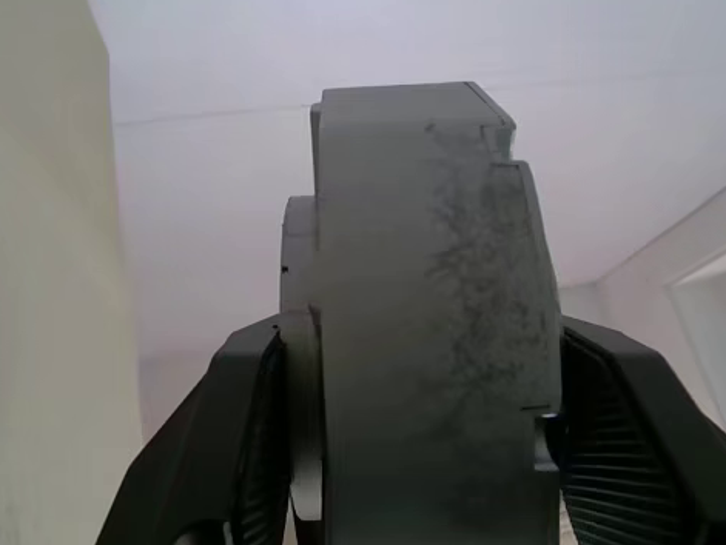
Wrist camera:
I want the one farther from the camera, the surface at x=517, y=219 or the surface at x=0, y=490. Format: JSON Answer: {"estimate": "surface at x=0, y=490"}
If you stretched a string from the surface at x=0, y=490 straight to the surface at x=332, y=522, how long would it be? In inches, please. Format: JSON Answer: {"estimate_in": 10}
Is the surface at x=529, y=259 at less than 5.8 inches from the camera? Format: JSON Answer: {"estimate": true}
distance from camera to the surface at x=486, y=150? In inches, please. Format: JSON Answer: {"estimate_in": 4}
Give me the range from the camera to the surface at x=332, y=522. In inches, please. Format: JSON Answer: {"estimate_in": 3}
